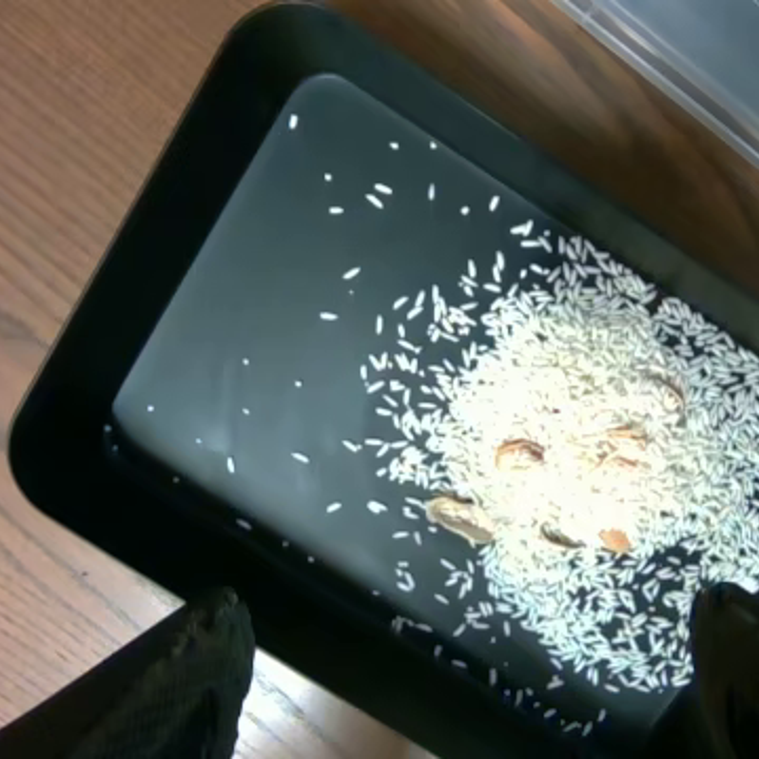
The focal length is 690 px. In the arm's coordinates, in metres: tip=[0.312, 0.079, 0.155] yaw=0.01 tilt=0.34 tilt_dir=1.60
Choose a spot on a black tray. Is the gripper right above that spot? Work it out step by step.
Black tray: pixel (138, 488)
Spot straight below the gripper: (464, 420)
Error right in the picture ≈ -0.125 m
Error up in the picture ≈ -0.029 m
Picture right, in the arm's axes = (cos(yaw), sin(yaw)) = (cos(0.01), sin(0.01)) = (1.000, 0.010)
Picture up, in the arm's axes = (-sin(yaw), cos(yaw)) = (-0.010, 1.000)
Move = error right * picture right + error up * picture up = -0.125 * (1.000, 0.010) + (-0.029) * (-0.010, 1.000) = (-0.125, -0.030) m
Target = tip + move = (0.312, 0.079) + (-0.125, -0.030) = (0.187, 0.049) m
Distance to move = sqrt((-0.125)^2 + (-0.030)^2) = 0.129 m
Lined up (within 0.02 m)? 0.129 >= 0.02, so no
